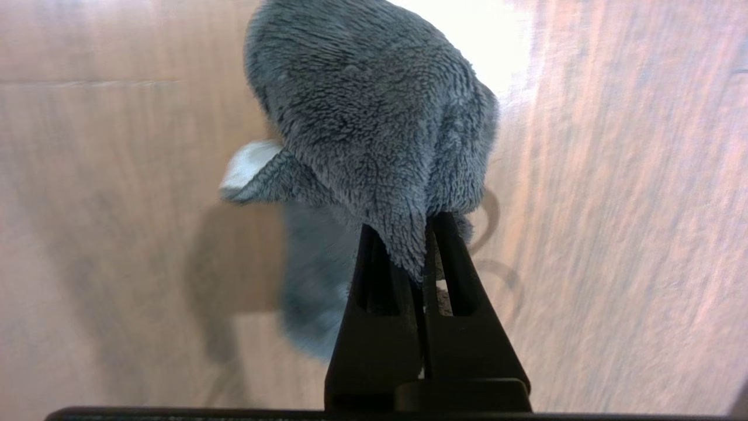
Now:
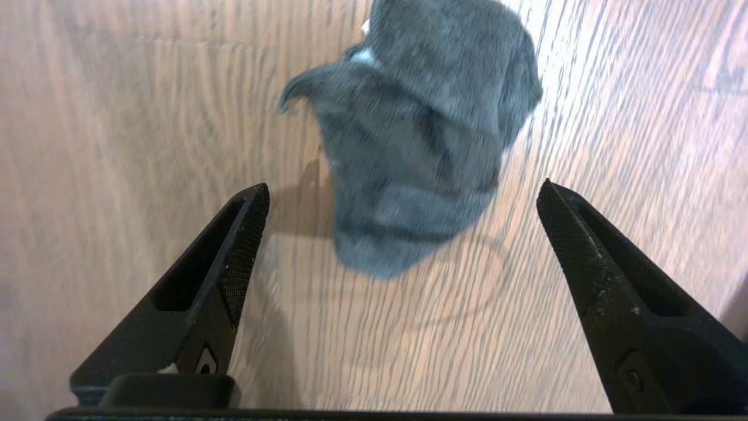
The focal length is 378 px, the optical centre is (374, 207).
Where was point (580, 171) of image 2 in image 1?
[601, 190]
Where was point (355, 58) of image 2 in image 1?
moved
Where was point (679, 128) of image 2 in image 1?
[720, 123]
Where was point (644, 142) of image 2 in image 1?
[676, 146]
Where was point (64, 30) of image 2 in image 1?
out of view
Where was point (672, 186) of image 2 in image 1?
[712, 193]
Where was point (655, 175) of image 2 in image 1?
[692, 183]
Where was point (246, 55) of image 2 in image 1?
[139, 94]
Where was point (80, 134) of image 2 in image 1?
out of view
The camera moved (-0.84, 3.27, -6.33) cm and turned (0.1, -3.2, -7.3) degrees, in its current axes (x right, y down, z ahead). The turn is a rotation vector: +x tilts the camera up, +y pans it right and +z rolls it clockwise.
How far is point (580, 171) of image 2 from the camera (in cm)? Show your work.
Same point in image 1: (601, 190)
Lens distortion: small
Without the rotation = (601, 190) rotated by (-0.1, 3.2, 7.3) degrees = (631, 221)
Shift in x = 631 - 580 = 51 px
Pixels from centre = 631 - 374 = 257 px
Depth = (focal length * move right - pixels from centre * move ahead) / shift = (378 * (-0.84) - 257 * (-6.33)) / 51 = (-317.52 - (-1626.81)) / 51 = 1309.29 / 51 = 25.7 cm
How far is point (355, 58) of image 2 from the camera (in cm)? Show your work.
Same point in image 1: it moved, so can't triangulate
Depth: about 21.8 cm
